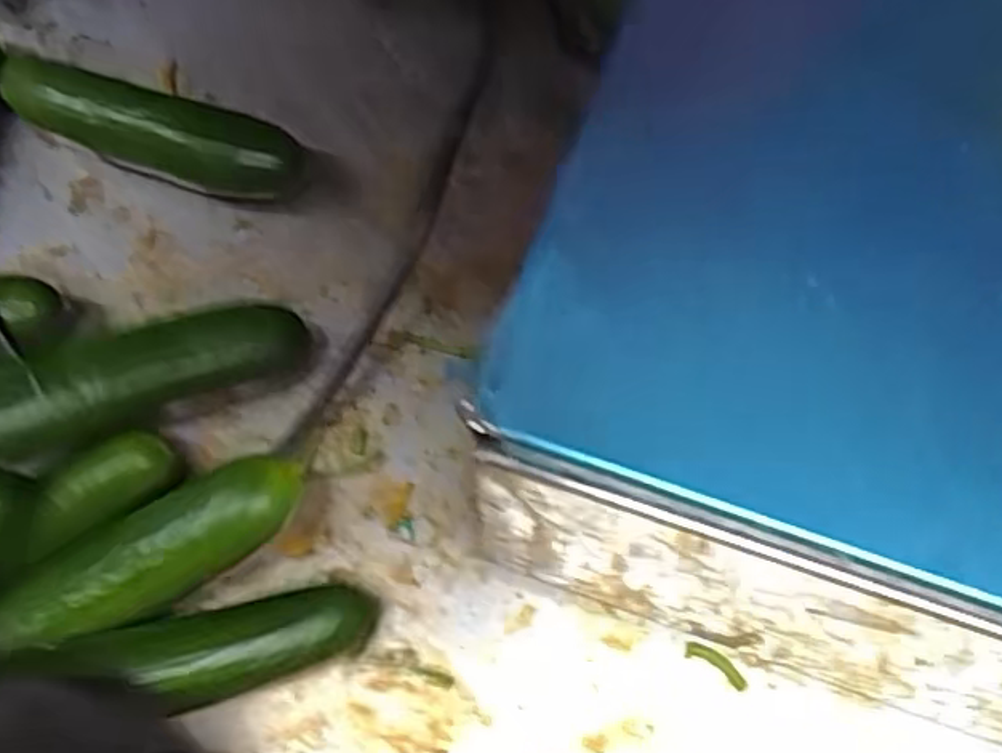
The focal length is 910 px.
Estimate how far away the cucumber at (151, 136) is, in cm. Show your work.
Edge pixels: (0, 90), (303, 175)
Real size ≈ 13.3 cm
Size in the image = sqrt((303 - 0)^2 + (175 - 90)^2) = 315 px
Depth = focal length * real size / size in the image = 910 * 13.3 / 315 = 38.4 cm
